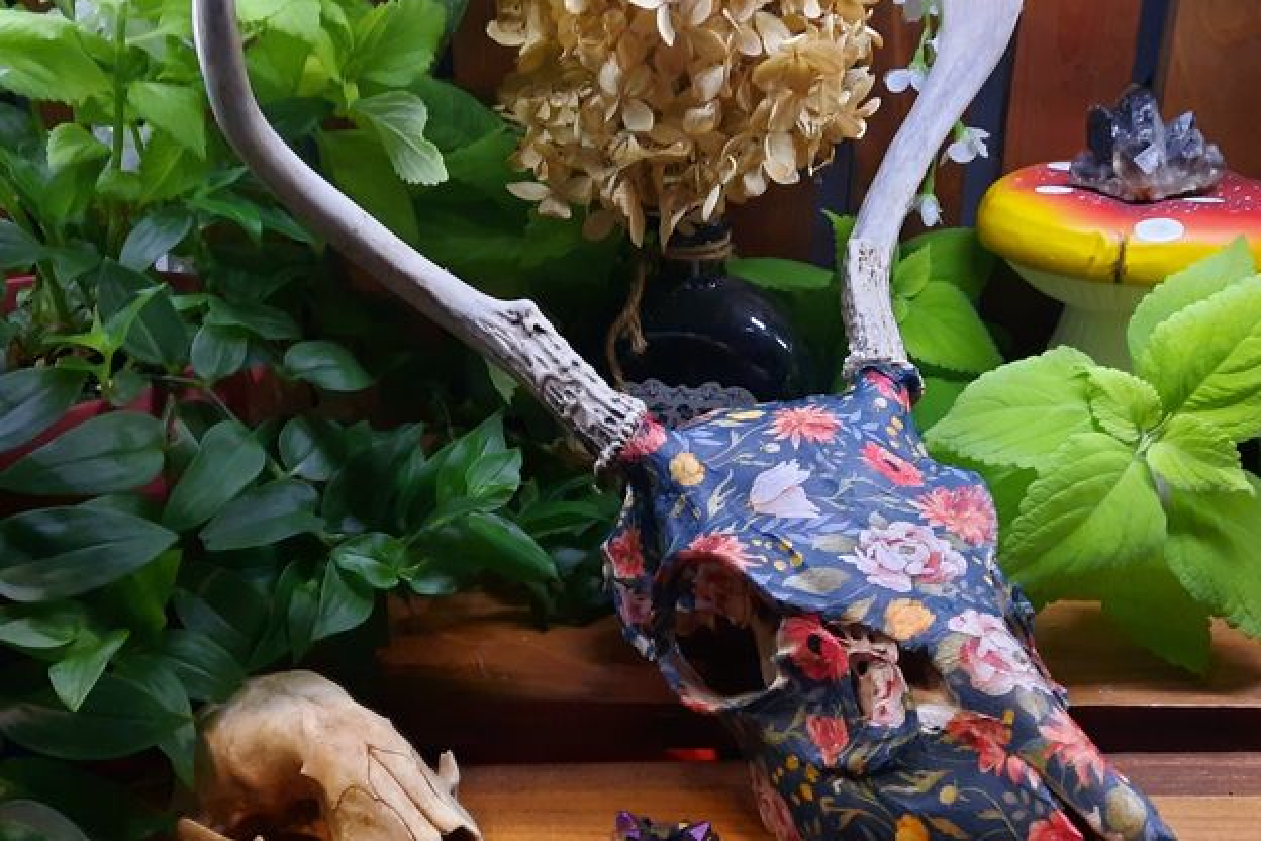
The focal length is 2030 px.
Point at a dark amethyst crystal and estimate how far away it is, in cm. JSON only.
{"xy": [1144, 152], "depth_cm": 80.8}
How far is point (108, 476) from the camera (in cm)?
64.3
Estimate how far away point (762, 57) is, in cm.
70.9
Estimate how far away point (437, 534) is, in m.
0.705
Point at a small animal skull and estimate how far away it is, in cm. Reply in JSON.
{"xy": [340, 805], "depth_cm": 63.6}
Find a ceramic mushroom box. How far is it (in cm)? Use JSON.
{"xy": [1132, 219], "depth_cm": 79.6}
